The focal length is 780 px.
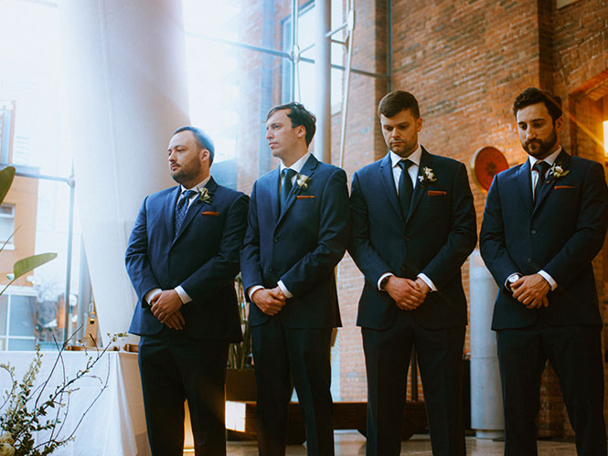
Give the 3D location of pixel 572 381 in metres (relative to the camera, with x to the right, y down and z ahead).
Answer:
(0.96, 0.55, 2.79)

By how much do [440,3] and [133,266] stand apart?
26.2ft

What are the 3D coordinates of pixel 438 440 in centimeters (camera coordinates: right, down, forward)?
(50, 78, 286)

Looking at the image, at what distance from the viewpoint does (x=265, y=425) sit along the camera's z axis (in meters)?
3.01

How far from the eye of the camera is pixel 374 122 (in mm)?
10906

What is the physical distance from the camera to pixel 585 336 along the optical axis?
2.80 meters

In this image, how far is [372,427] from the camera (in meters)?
2.94

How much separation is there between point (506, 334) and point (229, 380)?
16.3 ft

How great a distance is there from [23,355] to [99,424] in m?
0.61

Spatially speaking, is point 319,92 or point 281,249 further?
point 319,92

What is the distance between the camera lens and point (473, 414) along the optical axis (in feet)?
27.4

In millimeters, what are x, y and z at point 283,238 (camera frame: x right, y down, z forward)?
(-81, 41, 3128)

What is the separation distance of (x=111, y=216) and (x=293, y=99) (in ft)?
20.8

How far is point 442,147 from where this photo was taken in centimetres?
994

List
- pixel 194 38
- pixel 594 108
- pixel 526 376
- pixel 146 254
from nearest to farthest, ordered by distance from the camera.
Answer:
pixel 526 376, pixel 146 254, pixel 594 108, pixel 194 38

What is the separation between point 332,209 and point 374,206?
0.60 feet

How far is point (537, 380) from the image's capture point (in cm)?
292

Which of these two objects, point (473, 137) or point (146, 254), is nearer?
point (146, 254)

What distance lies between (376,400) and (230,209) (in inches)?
40.3

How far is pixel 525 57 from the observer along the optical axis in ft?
29.1

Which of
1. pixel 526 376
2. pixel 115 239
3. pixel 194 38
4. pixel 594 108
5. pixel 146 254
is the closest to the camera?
pixel 526 376

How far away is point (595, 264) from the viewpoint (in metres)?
8.42
